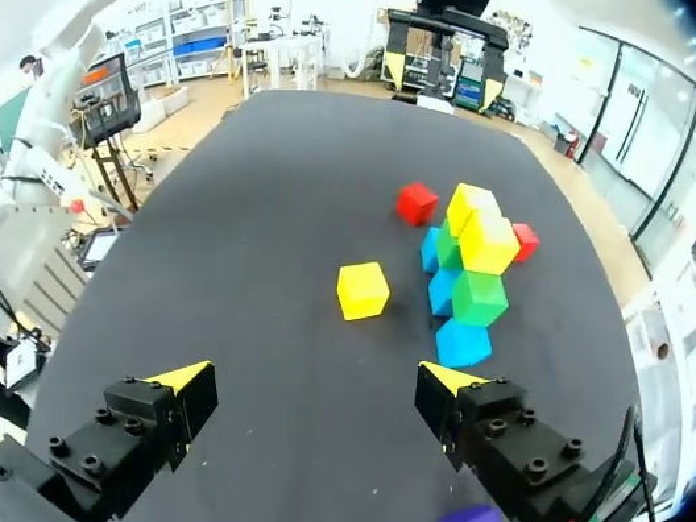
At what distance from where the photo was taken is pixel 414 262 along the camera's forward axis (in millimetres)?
259

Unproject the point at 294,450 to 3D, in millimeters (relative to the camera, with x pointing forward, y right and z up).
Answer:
(144, -32, -120)

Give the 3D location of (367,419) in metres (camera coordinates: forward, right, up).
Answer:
(0.164, 0.014, -0.106)

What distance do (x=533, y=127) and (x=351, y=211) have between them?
5.193 m

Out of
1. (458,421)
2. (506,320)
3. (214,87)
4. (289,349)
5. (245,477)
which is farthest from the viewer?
(214,87)

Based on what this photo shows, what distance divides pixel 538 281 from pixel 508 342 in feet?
0.343

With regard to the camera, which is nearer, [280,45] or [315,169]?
[315,169]

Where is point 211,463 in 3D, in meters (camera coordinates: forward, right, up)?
(0.127, -0.085, -0.130)

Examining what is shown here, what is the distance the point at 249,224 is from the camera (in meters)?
0.265

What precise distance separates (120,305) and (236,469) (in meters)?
0.173

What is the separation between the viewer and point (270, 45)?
1534mm

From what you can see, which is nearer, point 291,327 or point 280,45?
point 291,327

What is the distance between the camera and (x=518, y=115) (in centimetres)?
350.3

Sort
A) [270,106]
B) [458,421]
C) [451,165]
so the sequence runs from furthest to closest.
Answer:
[270,106]
[451,165]
[458,421]

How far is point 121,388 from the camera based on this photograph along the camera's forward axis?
2.14 inches

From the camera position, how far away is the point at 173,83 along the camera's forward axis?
122.06 inches

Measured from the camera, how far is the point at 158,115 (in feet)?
6.819

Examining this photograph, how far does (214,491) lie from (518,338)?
27.3 centimetres

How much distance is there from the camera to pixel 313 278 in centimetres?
23.3

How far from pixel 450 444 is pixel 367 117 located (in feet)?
1.719

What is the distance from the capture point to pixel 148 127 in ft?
6.559

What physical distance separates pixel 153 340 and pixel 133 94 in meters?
1.845

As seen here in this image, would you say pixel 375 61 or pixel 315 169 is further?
pixel 375 61
